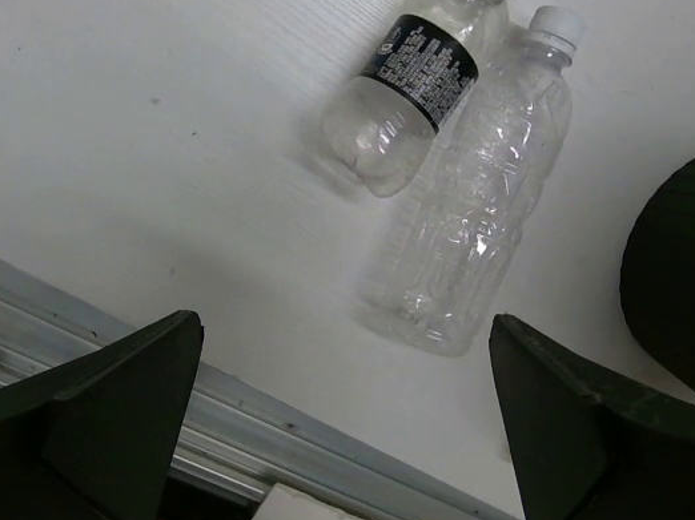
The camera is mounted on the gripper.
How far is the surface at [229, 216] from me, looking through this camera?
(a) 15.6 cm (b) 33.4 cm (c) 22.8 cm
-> b
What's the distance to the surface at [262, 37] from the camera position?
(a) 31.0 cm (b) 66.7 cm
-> a
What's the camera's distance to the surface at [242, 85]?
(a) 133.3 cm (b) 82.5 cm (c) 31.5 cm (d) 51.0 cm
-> c
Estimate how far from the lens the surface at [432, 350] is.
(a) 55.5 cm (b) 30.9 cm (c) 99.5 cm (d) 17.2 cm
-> b
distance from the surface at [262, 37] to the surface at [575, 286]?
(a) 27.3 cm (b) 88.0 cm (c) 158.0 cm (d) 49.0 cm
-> a
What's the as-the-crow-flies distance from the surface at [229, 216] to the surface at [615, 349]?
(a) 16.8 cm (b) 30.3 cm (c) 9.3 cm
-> b
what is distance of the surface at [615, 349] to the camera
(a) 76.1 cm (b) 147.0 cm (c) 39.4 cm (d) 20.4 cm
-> c
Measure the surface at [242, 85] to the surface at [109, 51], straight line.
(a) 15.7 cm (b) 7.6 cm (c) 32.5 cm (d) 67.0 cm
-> b
